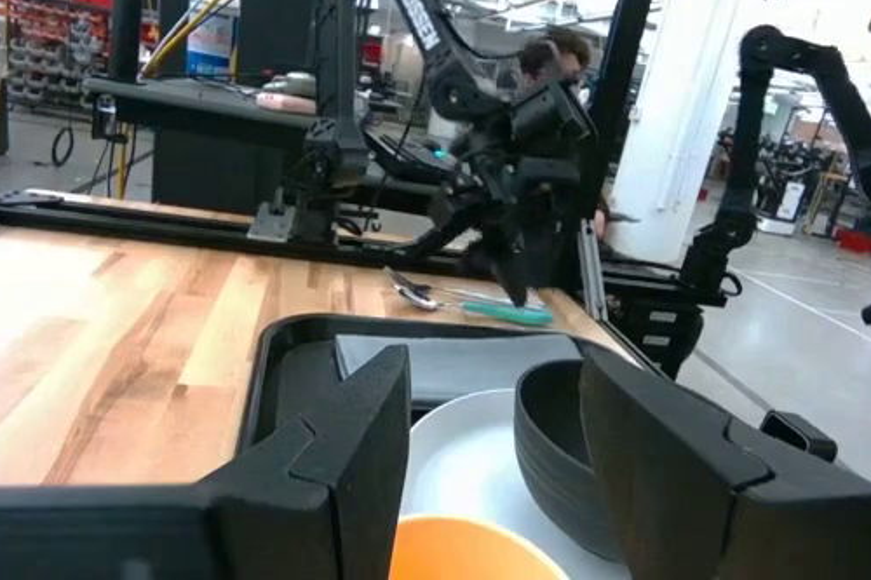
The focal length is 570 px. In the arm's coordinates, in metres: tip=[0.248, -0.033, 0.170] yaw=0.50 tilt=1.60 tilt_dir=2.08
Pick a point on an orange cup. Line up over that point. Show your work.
Orange cup: pixel (450, 547)
Going straight down, the gripper lands: below the picture
Error right in the picture ≈ 0.014 m
Error up in the picture ≈ 0.080 m
Picture right, in the arm's axes = (cos(yaw), sin(yaw)) = (cos(0.50), sin(0.50)) = (0.878, 0.479)
Picture up, in the arm's axes = (-sin(yaw), cos(yaw)) = (-0.479, 0.878)
Move = error right · picture right + error up · picture up = 0.014 · (0.878, 0.479) + 0.080 · (-0.479, 0.878) = (-0.026, 0.077) m
Target = tip + move = (0.248, -0.033) + (-0.026, 0.077) = (0.222, 0.044) m
Length of the move = √((-0.026)² + 0.077²) = 0.081 m
Lined up before moving (within 0.02 m)? 0.081 ≥ 0.02, so no
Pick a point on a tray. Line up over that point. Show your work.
Tray: pixel (295, 371)
Going straight down, the gripper lands: below the picture
Error right in the picture ≈ -0.104 m
Error up in the picture ≈ 0.331 m
Picture right, in the arm's axes = (cos(yaw), sin(yaw)) = (cos(0.50), sin(0.50)) = (0.878, 0.479)
Picture up, in the arm's axes = (-sin(yaw), cos(yaw)) = (-0.479, 0.878)
Move = error right · picture right + error up · picture up = -0.104 · (0.878, 0.479) + 0.331 · (-0.479, 0.878) = (-0.250, 0.241) m
Target = tip + move = (0.248, -0.033) + (-0.250, 0.241) = (-0.002, 0.208) m
Length of the move = √((-0.250)² + 0.241²) = 0.347 m
Lined up before moving (within 0.02 m)? 0.347 ≥ 0.02, so no
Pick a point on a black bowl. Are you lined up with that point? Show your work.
Black bowl: pixel (551, 448)
Going straight down, the gripper lands: below the picture
Error right in the picture ≈ 0.066 m
Error up in the picture ≈ 0.148 m
Picture right, in the arm's axes = (cos(yaw), sin(yaw)) = (cos(0.50), sin(0.50)) = (0.878, 0.479)
Picture up, in the arm's axes = (-sin(yaw), cos(yaw)) = (-0.479, 0.878)
Move = error right · picture right + error up · picture up = 0.066 · (0.878, 0.479) + 0.148 · (-0.479, 0.878) = (-0.013, 0.162) m
Target = tip + move = (0.248, -0.033) + (-0.013, 0.162) = (0.235, 0.129) m
Length of the move = √((-0.013)² + 0.162²) = 0.163 m
Lined up (within 0.02 m)? 0.163 ≥ 0.02, so no
